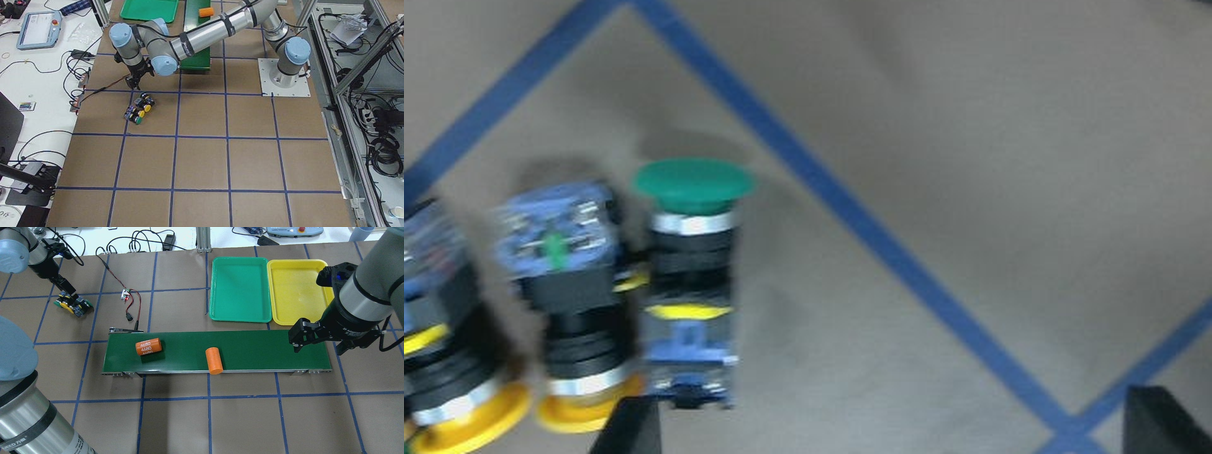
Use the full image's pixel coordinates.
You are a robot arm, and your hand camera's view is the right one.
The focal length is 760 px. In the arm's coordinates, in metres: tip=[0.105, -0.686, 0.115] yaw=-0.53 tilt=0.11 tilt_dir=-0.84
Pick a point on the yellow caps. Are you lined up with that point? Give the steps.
Yellow caps: pixel (463, 436)
Going straight down, the gripper lands at: (829, 246)
Gap right in the image ≈ -0.121 m
Gap up in the image ≈ -0.047 m
Image right, in the arm's axes = (cos(yaw), sin(yaw)) = (cos(-0.53), sin(-0.53)) = (0.863, -0.506)
Image up, in the arm's axes = (-sin(yaw), cos(yaw)) = (0.506, 0.863)
Move = gap right × image right + gap up × image up = -0.121 × (0.863, -0.506) + (-0.047) × (0.506, 0.863) = (-0.128, 0.021) m
New position = tip + move = (0.105, -0.686) + (-0.128, 0.021) = (-0.023, -0.665) m
Distance to move = √((-0.128)² + 0.021²) = 0.130 m
Lined up (within 0.02 m)? 0.130 ≥ 0.02, so no
